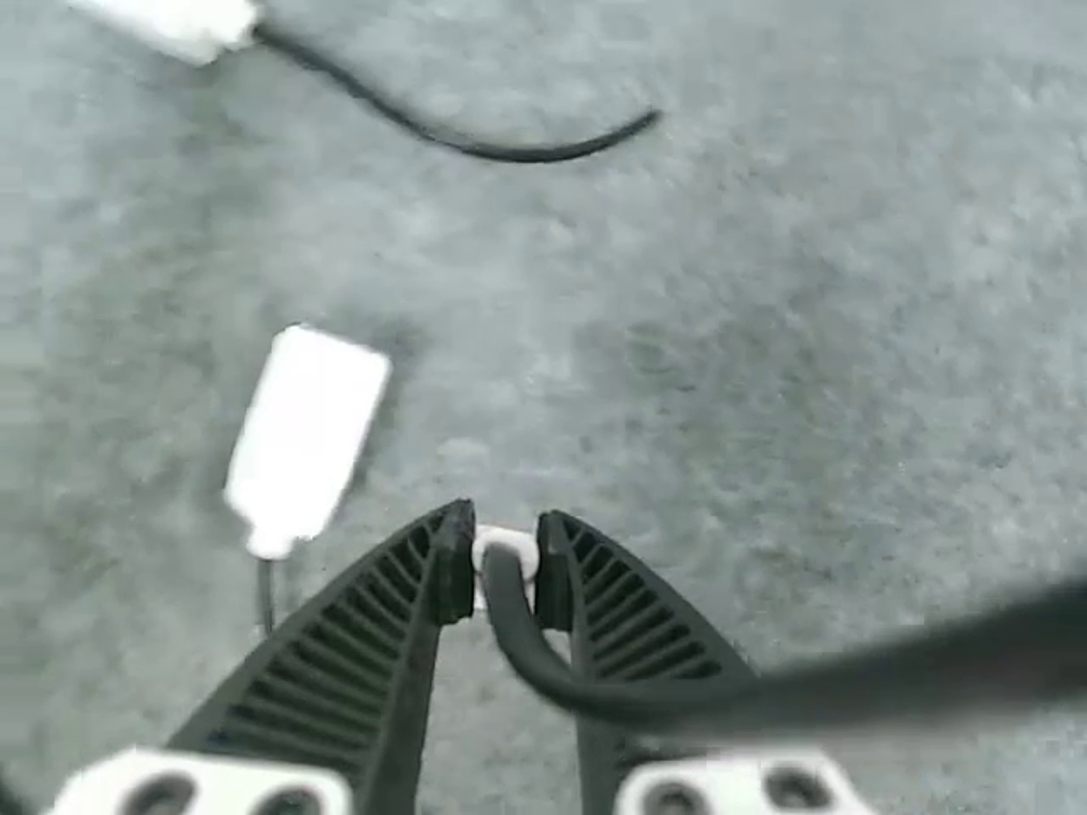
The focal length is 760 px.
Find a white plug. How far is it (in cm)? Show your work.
Pixel: (323, 382)
Opposite edges: (258, 555), (338, 339)
Size in the image = √((338 − 258)² + (555 − 339)²) = 230 px
Physical size ≈ 6.2 cm
Distance from the camera = focal length × physical size / size in the image = 760 × 6.2 / 230 = 20.5 cm
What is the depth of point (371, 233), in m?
0.23
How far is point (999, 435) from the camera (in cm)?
22.2
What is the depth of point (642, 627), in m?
0.10
